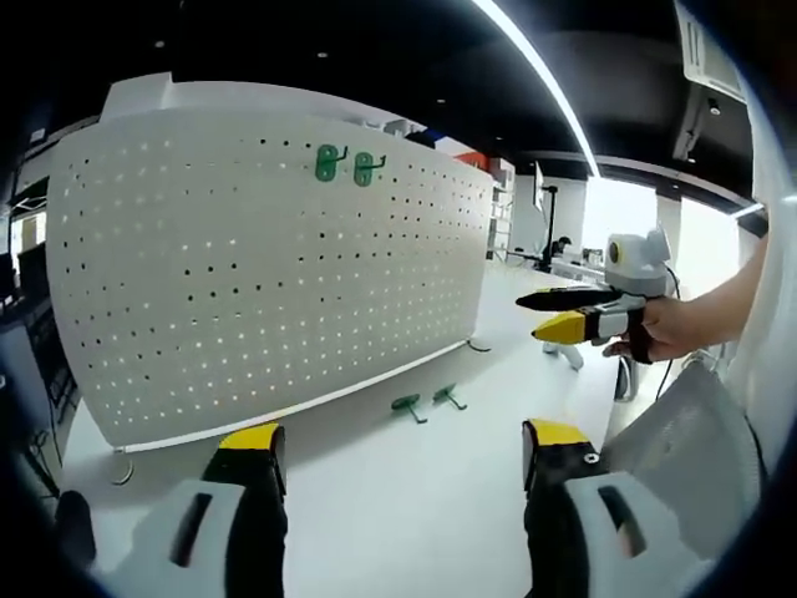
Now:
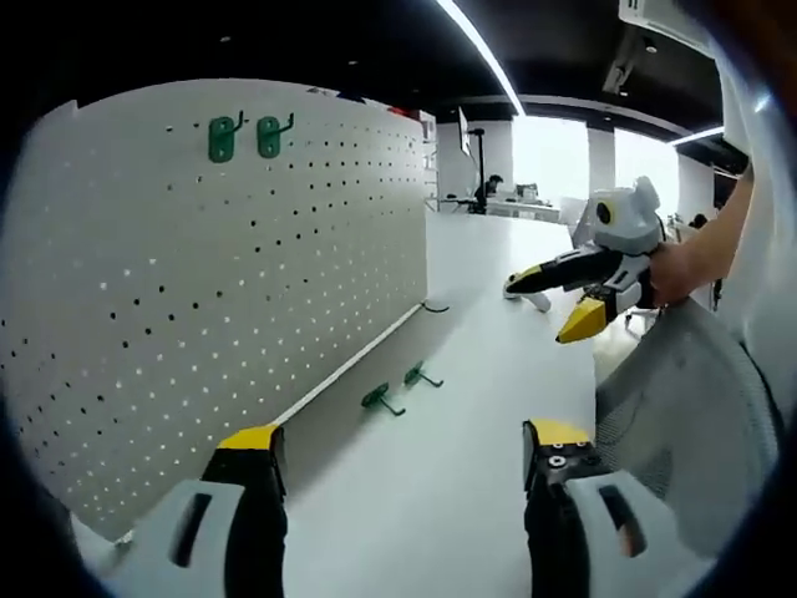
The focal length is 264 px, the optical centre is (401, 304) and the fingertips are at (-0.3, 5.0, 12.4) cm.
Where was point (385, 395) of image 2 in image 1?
[414, 405]
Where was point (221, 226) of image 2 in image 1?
[311, 231]
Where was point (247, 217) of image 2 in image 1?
[333, 230]
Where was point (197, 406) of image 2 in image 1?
[233, 367]
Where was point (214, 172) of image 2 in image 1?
[316, 188]
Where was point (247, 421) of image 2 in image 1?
[272, 397]
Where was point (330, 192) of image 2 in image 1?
[406, 224]
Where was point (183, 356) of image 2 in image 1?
[235, 324]
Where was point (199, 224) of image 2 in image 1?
[289, 226]
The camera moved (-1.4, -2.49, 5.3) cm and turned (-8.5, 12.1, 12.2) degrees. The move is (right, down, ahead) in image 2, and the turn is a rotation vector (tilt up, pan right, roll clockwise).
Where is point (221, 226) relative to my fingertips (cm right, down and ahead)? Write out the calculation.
Match in image 1: (311, 231)
Lens distortion: too large to triangulate
Depth ≈ 18.4 cm
Right of the camera ≈ -15.8 cm
Down from the camera ≈ -6.8 cm
Offset = (right, down, depth) − fingertips = (-15.8, -6.8, 18.4) − (-0.3, 5.0, 12.4) = (-15.5, -11.8, 6.0) cm
Is that point where the fingertips would close? no
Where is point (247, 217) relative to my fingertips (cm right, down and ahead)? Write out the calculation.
Match in image 1: (333, 230)
Lens distortion: too large to triangulate
Depth ≈ 20.4 cm
Right of the camera ≈ -14.3 cm
Down from the camera ≈ -8.0 cm
Offset = (right, down, depth) − fingertips = (-14.3, -8.0, 20.4) − (-0.3, 5.0, 12.4) = (-14.0, -13.0, 8.0) cm
Is that point where the fingertips would close? no
